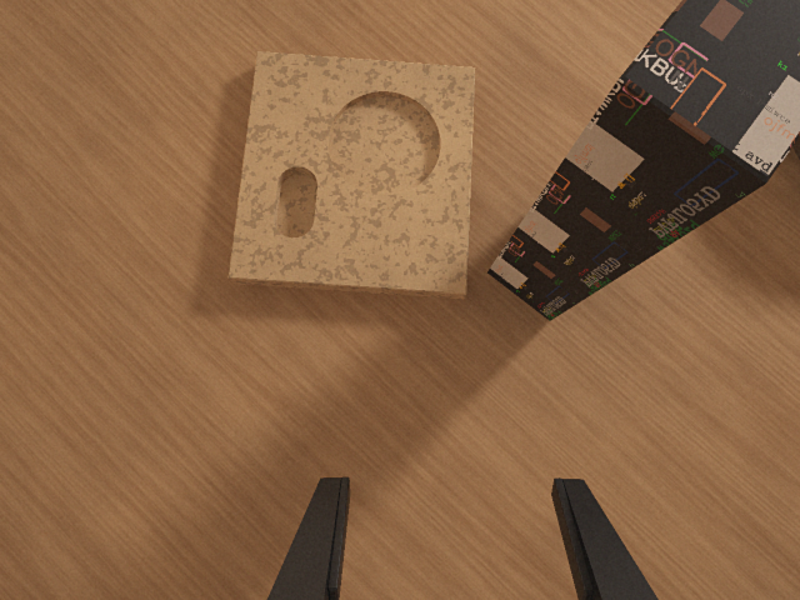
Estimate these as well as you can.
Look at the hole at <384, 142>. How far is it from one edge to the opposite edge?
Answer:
Approx. 5.1 cm.
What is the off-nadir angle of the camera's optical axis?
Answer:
Approx. 12 deg.
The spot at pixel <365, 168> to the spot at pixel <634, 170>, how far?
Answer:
Approx. 15.0 cm.
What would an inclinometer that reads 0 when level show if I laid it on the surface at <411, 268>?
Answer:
Approx. 0 deg.
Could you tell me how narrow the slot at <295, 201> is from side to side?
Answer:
Approx. 1.8 cm.
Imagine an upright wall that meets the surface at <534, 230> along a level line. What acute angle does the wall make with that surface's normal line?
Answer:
Approx. 90 deg.
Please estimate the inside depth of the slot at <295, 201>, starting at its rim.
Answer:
Approx. 0.8 cm.
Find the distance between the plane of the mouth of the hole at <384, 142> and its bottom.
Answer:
Approx. 0.4 cm.
